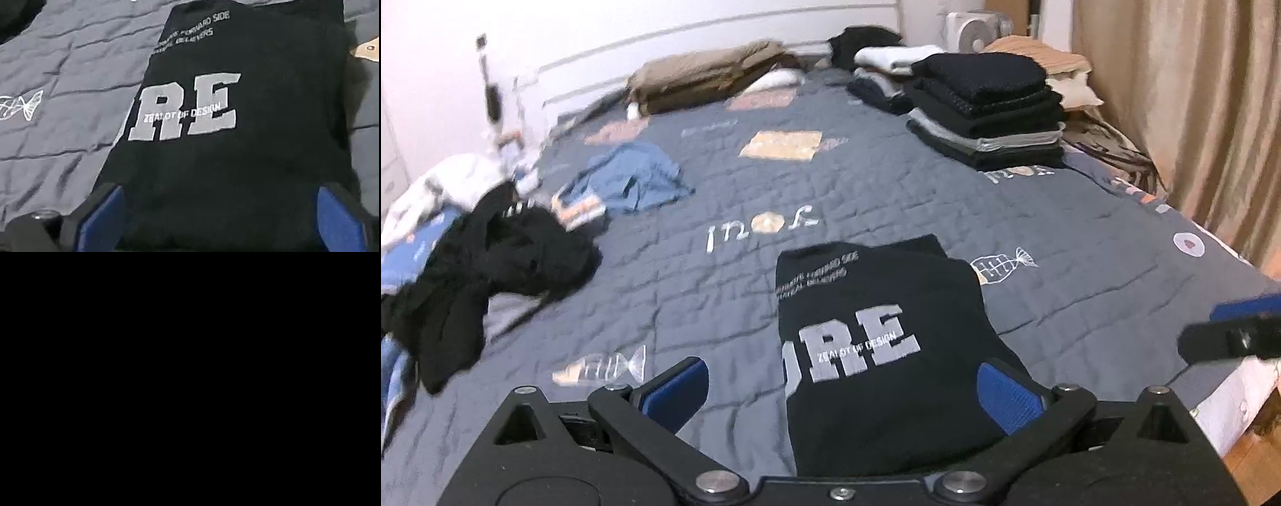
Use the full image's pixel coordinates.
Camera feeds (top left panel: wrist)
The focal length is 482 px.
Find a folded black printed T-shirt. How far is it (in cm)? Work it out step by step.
Position in the image: (241, 123)
Opposite edges: (119, 134), (349, 126)
Apparent span = sqrt((349 - 119)^2 + (134 - 126)^2) = 230 px
Physical span: about 23.1 cm
Distance = focal length * physical span / apparent span = 482 * 23.1 / 230 = 48.4 cm
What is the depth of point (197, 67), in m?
0.519
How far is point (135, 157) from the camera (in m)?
0.463
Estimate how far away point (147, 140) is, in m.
0.473
